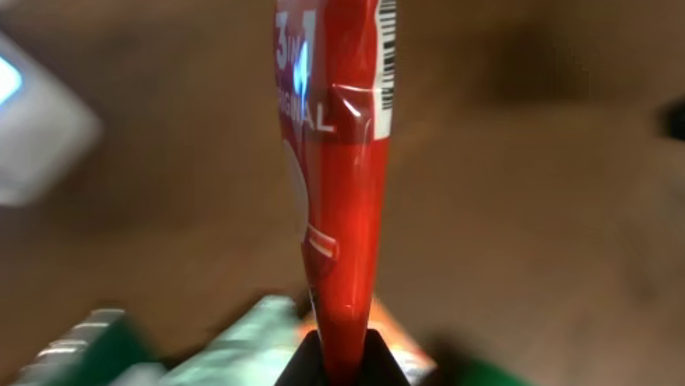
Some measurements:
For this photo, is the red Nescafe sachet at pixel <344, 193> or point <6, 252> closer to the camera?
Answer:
The red Nescafe sachet at pixel <344, 193> sits closer.
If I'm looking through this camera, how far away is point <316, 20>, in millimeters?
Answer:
Around 62 millimeters.
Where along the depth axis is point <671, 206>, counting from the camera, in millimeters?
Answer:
I'd estimate 393 millimeters.
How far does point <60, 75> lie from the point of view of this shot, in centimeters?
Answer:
The camera is 35.3 centimeters from point <60, 75>.
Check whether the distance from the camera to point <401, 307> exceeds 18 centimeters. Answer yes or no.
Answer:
yes
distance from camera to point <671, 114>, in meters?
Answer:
0.228 meters or so.
